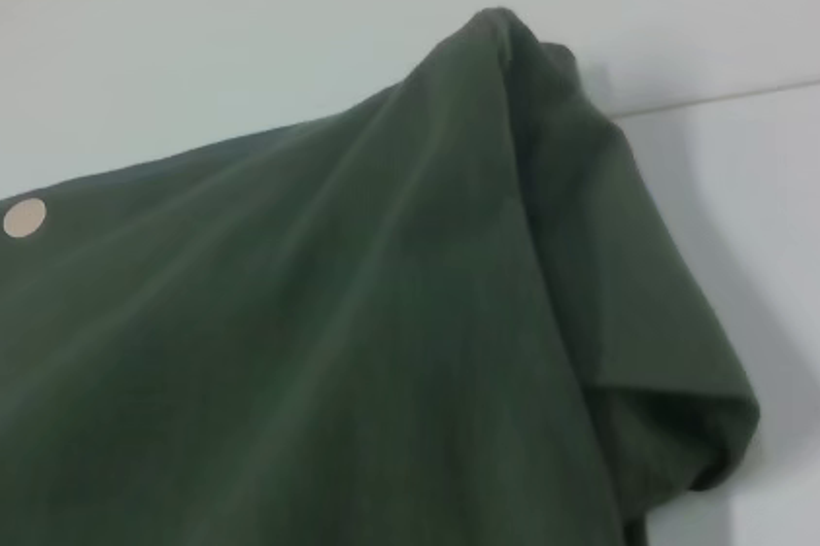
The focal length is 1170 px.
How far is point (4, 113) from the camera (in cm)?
40.9
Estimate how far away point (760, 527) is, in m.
0.23
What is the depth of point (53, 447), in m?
0.26
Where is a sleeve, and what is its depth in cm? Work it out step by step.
Location: (673, 409)
Opposite edges: (542, 275), (666, 231)
Apparent size = sqrt((666 - 542)^2 + (275 - 231)^2) = 132 px
Physical size ≈ 2.8 cm
Distance = focal length * physical size / apparent size = 1170 * 2.8 / 132 = 24.8 cm
